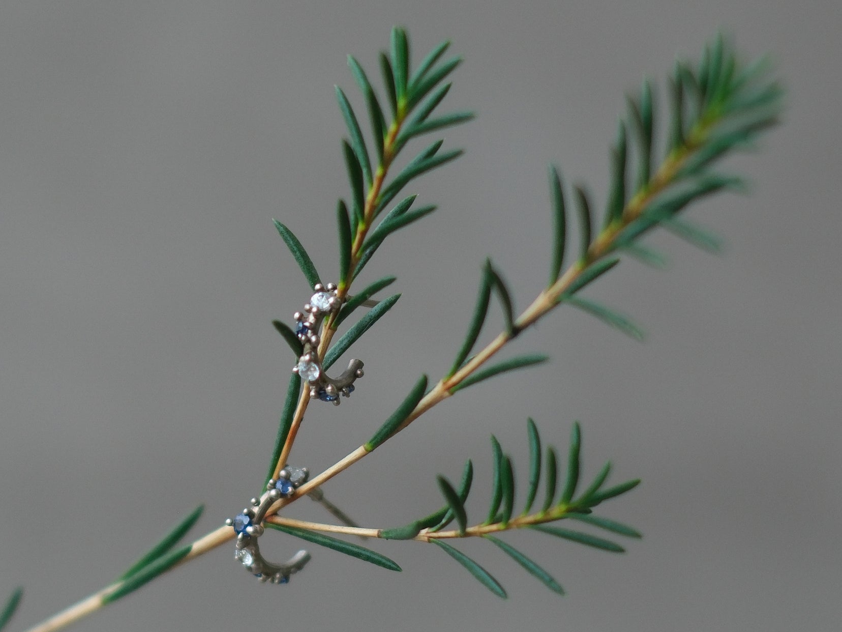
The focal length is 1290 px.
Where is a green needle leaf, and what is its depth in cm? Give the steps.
Location: (337, 546)
Endpoints: (267, 521), (399, 566)
Apparent span = √((399 - 267)² + (566 - 521)²) = 139 px
Actual span ≈ 1.4 cm
Depth = focal length × actual span / apparent span = 1290 × 1.4 / 139 = 13.0 cm
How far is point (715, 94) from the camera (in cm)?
10.4
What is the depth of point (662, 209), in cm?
10.6
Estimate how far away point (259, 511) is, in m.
0.13
